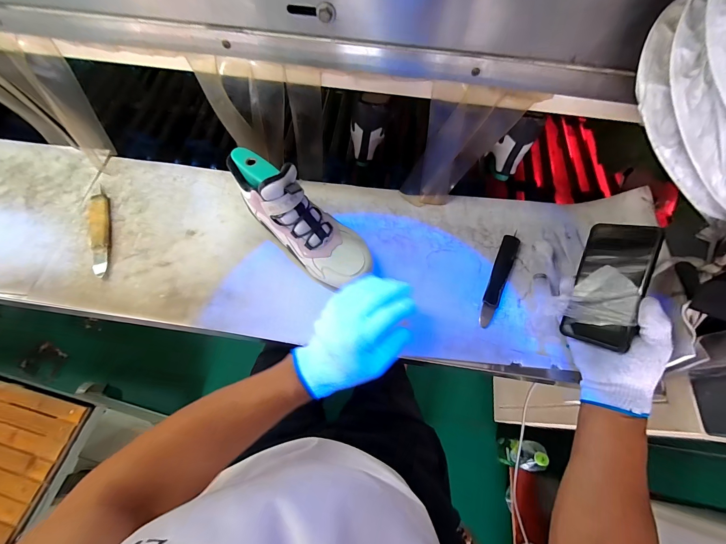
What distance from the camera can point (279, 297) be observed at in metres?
0.514

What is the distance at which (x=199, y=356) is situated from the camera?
151.2cm

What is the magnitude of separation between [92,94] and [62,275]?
1.520 ft

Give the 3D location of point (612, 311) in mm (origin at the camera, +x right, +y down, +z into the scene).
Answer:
(325, 51, 409)

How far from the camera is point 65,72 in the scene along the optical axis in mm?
459

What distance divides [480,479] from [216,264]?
1021mm

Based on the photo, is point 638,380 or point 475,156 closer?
point 638,380

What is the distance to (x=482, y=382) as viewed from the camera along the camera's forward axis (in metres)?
1.080

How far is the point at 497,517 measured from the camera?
93.5 centimetres

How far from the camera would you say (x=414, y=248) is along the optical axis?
0.541 metres

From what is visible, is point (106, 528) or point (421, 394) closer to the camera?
point (106, 528)

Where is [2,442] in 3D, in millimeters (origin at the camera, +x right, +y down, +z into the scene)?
(-756, 357, 658)

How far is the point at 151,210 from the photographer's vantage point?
57.7 centimetres

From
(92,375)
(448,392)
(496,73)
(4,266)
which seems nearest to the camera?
(496,73)

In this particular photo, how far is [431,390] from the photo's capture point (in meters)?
1.121

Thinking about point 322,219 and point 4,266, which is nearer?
point 322,219

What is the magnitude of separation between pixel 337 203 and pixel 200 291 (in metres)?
0.277

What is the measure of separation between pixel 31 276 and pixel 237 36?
49.5cm

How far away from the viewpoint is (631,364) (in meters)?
0.391

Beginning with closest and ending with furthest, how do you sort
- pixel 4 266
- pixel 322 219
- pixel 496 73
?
pixel 496 73 → pixel 322 219 → pixel 4 266

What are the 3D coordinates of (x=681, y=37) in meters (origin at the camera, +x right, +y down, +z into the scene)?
(0.251, -0.185, 0.247)

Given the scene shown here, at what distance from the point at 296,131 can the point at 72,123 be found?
0.402 m

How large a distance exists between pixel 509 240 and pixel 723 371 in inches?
11.82
